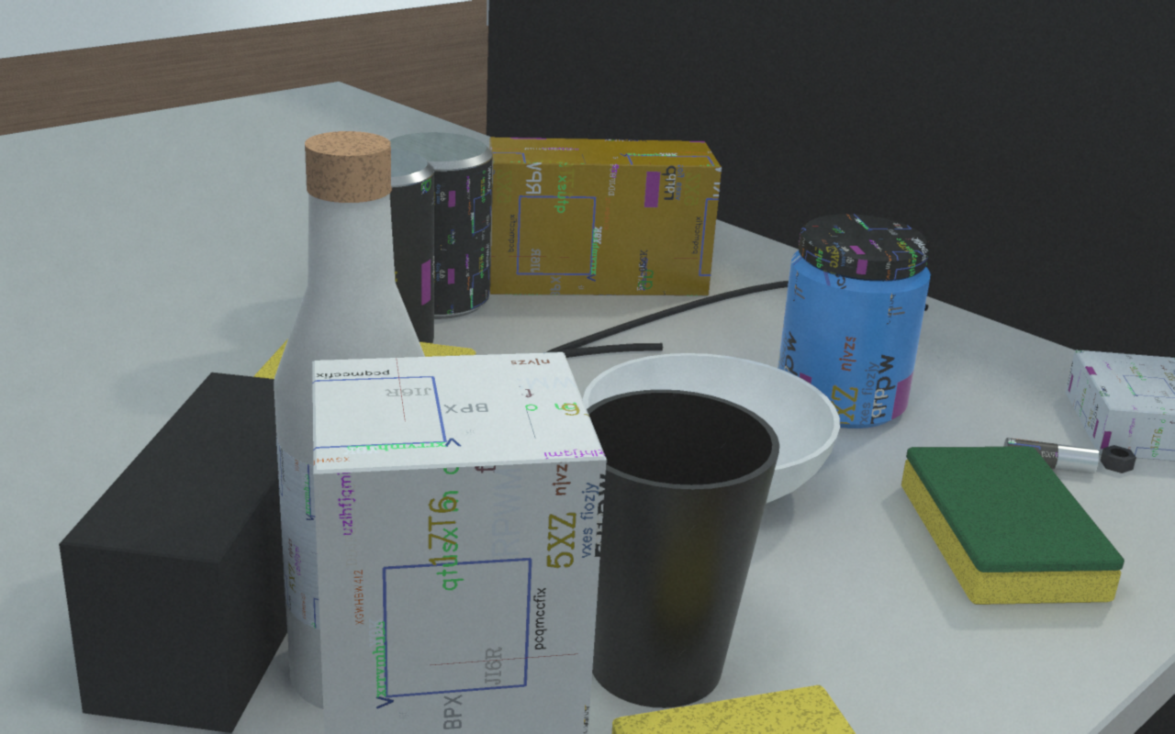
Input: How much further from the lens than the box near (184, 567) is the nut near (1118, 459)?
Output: approx. 26.0 cm
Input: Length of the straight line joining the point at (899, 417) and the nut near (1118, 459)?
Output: approx. 12.5 cm
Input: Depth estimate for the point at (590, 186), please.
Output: approx. 92.5 cm
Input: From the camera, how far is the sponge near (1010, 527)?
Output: approx. 66.1 cm
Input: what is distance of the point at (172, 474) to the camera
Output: approx. 55.4 cm
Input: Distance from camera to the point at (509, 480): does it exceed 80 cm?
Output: no
